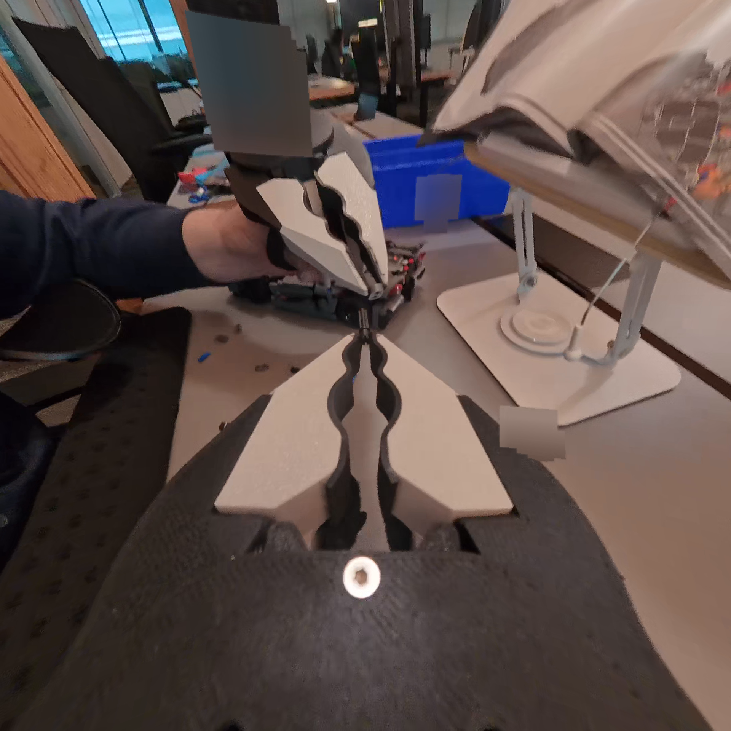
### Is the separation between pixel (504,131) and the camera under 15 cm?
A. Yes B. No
B. No

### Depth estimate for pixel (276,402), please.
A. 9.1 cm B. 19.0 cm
A. 9.1 cm

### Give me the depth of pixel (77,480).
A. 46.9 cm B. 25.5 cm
B. 25.5 cm

